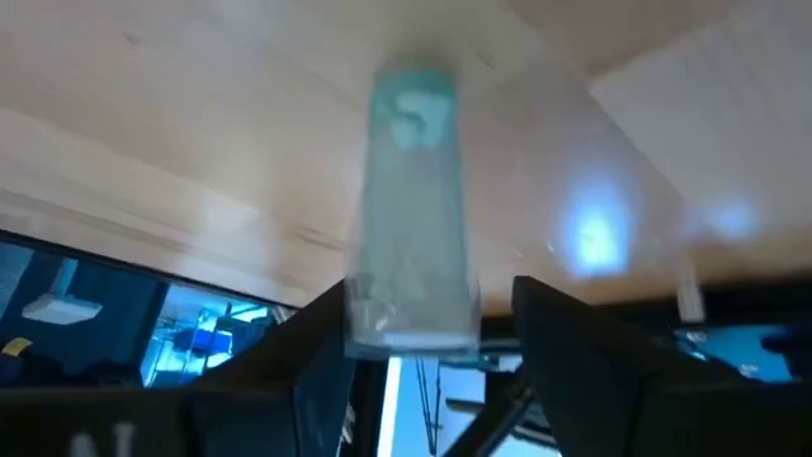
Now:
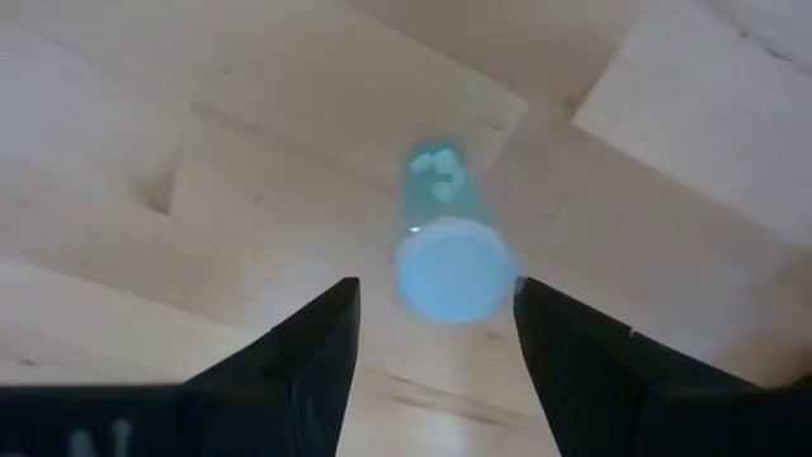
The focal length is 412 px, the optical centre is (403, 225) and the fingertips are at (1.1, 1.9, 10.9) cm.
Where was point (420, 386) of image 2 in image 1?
[331, 238]
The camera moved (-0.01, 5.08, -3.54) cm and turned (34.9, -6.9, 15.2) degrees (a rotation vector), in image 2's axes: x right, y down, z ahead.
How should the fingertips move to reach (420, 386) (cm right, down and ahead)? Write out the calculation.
Match in image 1: (331, 238)
Lens distortion: small
Corrected for the turn = (331, 238) rotated by (-34.9, 6.9, -15.2) degrees = (418, 545)
Parallax in y = 545 - 386 = 159 px
Pixels from centre = 545 - 225 = 320 px
Depth = (focal length * move down - pixels from centre * move ahead) / parallax = (412 * 5.08 - 320 * (-3.54)) / 159 = (2092.96 - (-1132.8)) / 159 = 3225.76 / 159 = 20.3 cm
Right of the camera = (x - centre x) * depth / focal length = (420 - 403) * 20.3 / 412 = 0.8 cm
Down from the camera = (y - centre y) * depth / focal length = (386 - 225) * 20.3 / 412 = 7.9 cm
Offset = (right, down, depth) - fingertips = (0.8, 7.9, 20.3) - (1.1, 1.9, 10.9) = (-0.3, 6.0, 9.4) cm
If I closed now, would that point be between the fingertips? no
